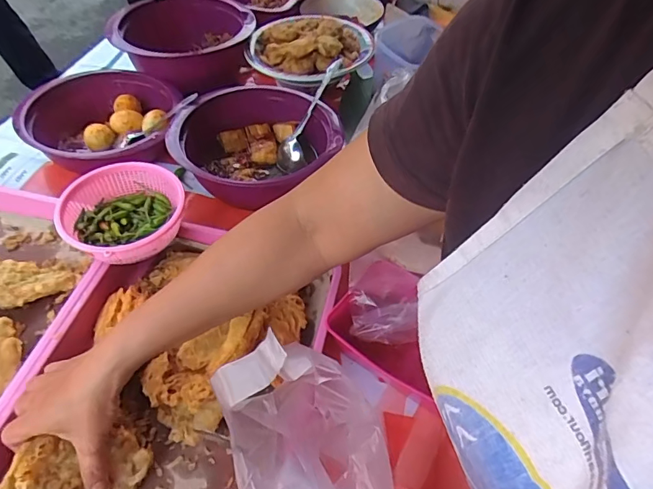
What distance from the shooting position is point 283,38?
739mm

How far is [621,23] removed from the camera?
174 millimetres

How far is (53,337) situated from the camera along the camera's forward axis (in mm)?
457

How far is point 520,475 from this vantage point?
234 mm

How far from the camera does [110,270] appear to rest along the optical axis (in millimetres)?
512

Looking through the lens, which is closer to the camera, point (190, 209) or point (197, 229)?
point (197, 229)

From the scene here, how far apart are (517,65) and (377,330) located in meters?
0.35

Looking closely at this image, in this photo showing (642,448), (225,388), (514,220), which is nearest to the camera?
(642,448)

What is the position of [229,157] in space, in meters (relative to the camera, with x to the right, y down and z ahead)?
(-0.144, -0.129, 0.672)

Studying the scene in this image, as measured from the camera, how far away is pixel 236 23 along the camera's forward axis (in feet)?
2.70

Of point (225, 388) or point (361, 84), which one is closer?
point (225, 388)

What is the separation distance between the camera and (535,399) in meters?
0.22

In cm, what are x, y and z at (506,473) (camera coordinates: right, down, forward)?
(9.7, 12.3, 24.2)

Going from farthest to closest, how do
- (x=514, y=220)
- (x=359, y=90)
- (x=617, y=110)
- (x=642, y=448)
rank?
(x=359, y=90) > (x=514, y=220) > (x=617, y=110) > (x=642, y=448)

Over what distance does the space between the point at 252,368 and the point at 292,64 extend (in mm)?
532

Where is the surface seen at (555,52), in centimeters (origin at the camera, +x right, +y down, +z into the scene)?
(9.5, -8.0, 18.7)

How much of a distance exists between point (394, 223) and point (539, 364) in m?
0.14

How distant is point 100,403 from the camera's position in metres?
0.36

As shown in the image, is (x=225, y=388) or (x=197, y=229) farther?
(x=197, y=229)

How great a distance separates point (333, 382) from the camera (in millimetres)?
360

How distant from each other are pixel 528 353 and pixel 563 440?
4.1cm

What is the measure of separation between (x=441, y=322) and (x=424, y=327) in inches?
0.91

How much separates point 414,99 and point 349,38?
0.57 meters
